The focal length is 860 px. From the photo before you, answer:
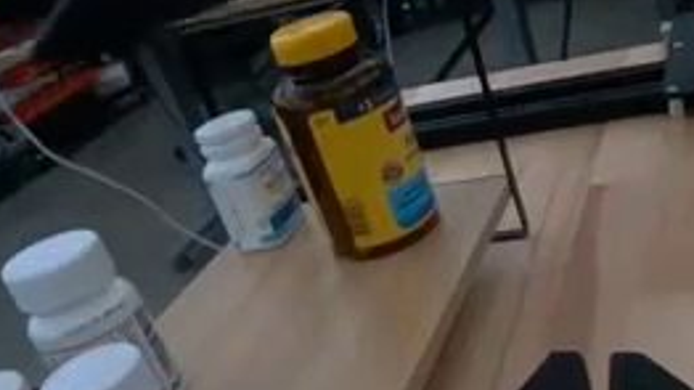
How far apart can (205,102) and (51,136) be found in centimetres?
159.4

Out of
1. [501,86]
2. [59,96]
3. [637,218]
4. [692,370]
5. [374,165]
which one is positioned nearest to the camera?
[692,370]

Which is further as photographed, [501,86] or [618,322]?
[501,86]

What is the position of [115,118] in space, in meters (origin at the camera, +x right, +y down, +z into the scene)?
(-1.220, -0.408, 5.077)

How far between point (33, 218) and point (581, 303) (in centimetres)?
393.8

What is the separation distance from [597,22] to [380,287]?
120.48 inches

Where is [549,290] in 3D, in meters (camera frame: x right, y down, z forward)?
(0.124, 0.058, 0.510)

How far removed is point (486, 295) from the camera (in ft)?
1.740

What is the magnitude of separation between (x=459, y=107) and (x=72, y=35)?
52.8cm

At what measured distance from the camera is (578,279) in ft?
1.679

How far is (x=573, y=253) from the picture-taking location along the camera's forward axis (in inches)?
21.27

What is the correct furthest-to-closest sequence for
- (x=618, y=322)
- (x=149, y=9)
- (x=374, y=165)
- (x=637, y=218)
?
(x=637, y=218)
(x=374, y=165)
(x=618, y=322)
(x=149, y=9)

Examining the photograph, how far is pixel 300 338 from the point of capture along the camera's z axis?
0.472 meters

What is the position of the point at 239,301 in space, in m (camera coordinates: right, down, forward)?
(-0.061, 0.065, 0.538)

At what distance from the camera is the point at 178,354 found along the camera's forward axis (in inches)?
19.64

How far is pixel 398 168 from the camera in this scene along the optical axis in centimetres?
51.3

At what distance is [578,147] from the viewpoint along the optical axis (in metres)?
0.693

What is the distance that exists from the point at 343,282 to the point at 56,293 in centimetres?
16.0

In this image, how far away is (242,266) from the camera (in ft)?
1.913

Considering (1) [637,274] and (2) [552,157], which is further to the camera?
(2) [552,157]

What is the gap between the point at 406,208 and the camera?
1.706 feet

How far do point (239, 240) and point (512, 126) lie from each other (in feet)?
0.932

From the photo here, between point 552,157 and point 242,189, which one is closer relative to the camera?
point 242,189
